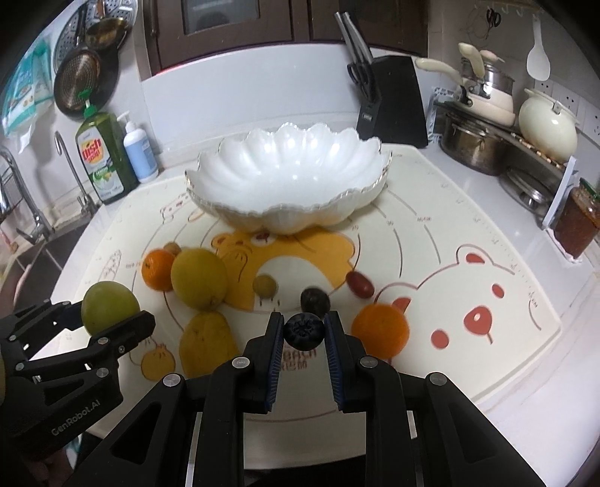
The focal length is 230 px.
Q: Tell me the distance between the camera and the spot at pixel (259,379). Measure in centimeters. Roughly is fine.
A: About 7 cm
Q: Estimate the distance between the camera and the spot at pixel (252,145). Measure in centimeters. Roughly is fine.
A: About 38 cm
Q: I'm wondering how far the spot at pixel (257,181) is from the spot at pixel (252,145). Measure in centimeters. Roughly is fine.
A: About 8 cm
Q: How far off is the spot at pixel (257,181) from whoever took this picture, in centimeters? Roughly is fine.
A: About 37 cm
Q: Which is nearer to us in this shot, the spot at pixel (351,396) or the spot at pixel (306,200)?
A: The spot at pixel (351,396)
